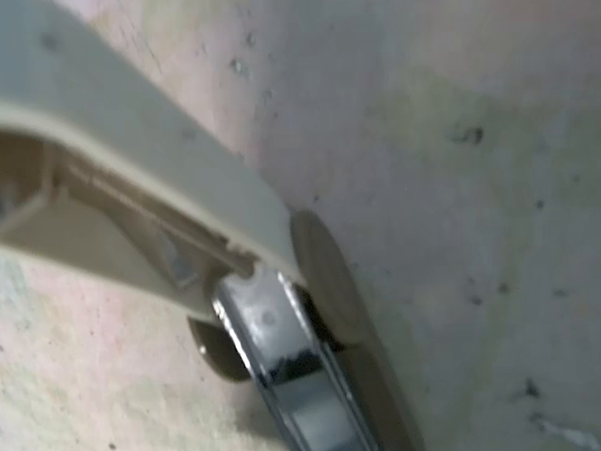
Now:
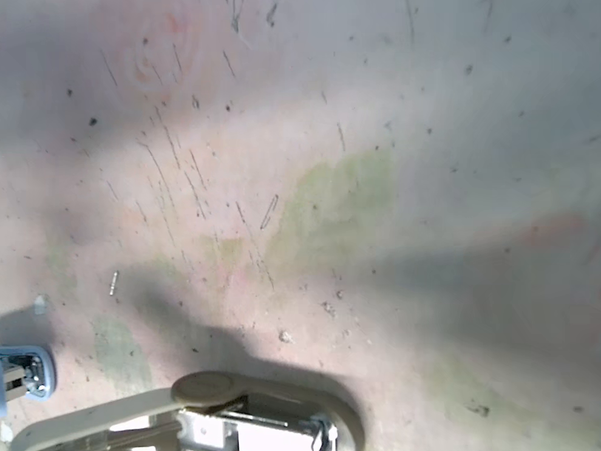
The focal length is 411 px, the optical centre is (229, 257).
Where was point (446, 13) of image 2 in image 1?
out of view
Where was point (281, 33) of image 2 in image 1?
out of view
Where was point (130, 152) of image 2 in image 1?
out of view
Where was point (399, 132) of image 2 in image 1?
out of view
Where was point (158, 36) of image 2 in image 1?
out of view
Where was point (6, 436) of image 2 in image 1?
out of view
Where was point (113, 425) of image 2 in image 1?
moved
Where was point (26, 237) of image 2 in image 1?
out of view
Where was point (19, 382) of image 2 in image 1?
out of view
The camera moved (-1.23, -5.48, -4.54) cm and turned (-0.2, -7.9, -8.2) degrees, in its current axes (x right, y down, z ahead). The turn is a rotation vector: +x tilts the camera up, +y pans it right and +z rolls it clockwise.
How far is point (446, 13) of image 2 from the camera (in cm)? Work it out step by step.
Match in image 1: out of view, so can't triangulate
Depth by eye: about 11.0 cm
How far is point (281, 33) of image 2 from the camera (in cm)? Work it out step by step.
Match in image 1: out of view, so can't triangulate
Depth by eye: about 13.5 cm
